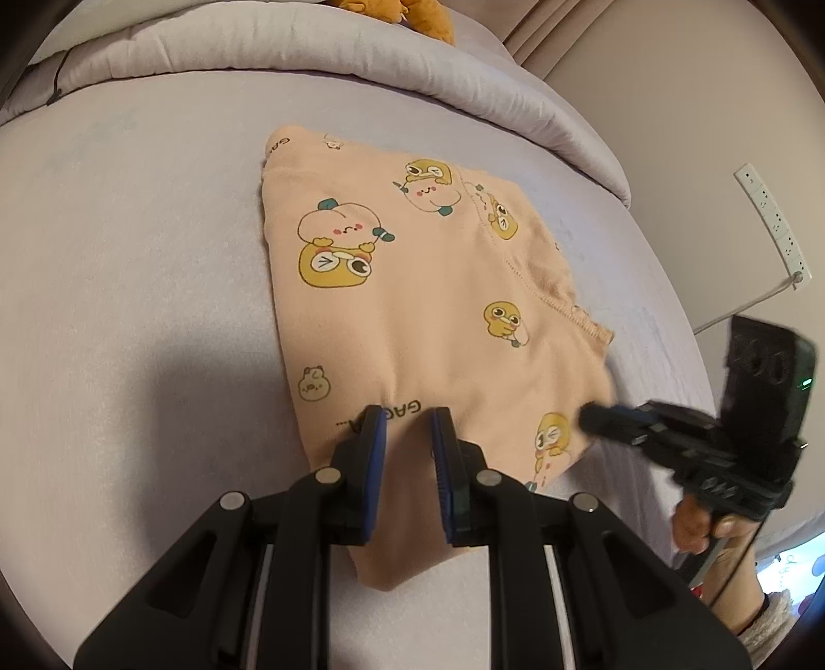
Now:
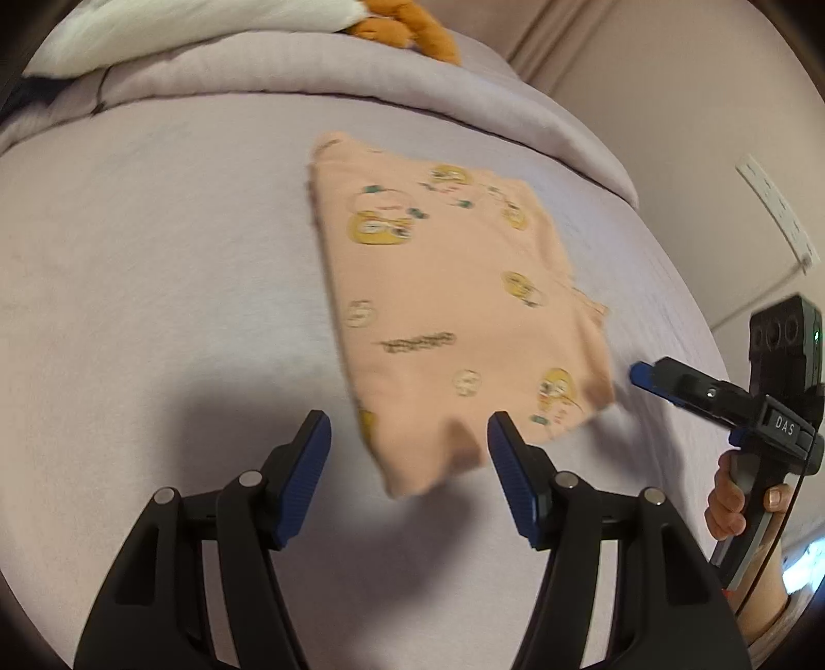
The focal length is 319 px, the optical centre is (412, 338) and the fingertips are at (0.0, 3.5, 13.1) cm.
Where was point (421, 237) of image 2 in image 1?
[386, 263]
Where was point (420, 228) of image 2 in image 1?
[384, 253]
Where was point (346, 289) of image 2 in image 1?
[293, 345]
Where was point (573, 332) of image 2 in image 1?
[569, 365]
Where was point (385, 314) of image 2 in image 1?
[340, 381]
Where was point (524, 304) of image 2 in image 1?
[509, 344]
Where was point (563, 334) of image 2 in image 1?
[557, 370]
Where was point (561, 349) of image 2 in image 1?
[554, 388]
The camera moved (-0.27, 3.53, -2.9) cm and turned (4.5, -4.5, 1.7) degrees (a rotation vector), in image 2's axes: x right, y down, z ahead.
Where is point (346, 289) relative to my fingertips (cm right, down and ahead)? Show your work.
In image 1: (293, 345)
Lens distortion: small
With the camera's turn undone = (293, 345) rotated by (-4.5, 4.5, -1.7) degrees = (321, 373)
Parallax in y = 373 - 289 = 84 px
Pixels from centre = 373 - 338 = 35 px
Depth = (focal length × move down - pixels from centre × move ahead) / parallax = (319 × 3.53 - 35 × (-2.9)) / 84 = (1126.07 - (-101.5)) / 84 = 1227.57 / 84 = 14.6 cm
Right of the camera = (x - centre x) × depth / focal length = (346 - 412) × 14.6 / 319 = -3.0 cm
Down from the camera = (y - centre y) × depth / focal length = (289 - 338) × 14.6 / 319 = -2.2 cm
From the fingertips = (right, down, depth) - fingertips = (-3.0, -2.2, 14.6) - (0.0, 3.5, 13.1) = (-3.0, -5.7, 1.5) cm
Between the fingers? no
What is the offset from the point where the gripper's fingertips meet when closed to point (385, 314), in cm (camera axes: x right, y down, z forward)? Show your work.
In image 1: (340, 381)
Lens distortion: small
With the camera's turn undone = (340, 381) rotated by (-4.5, 4.5, -1.7) degrees = (367, 408)
Parallax in y = 408 - 314 = 94 px
Pixels from centre = 408 - 338 = 70 px
Depth = (focal length × move down - pixels from centre × move ahead) / parallax = (319 × 3.53 - 70 × (-2.9)) / 94 = (1126.07 - (-203)) / 94 = 1329.07 / 94 = 14.1 cm
Right of the camera = (x - centre x) × depth / focal length = (385 - 412) × 14.1 / 319 = -1.2 cm
Down from the camera = (y - centre y) × depth / focal length = (314 - 338) × 14.1 / 319 = -1.1 cm
From the fingertips = (right, down, depth) - fingertips = (-1.2, -1.1, 14.1) - (0.0, 3.5, 13.1) = (-1.2, -4.6, 1.0) cm
Between the fingers? no
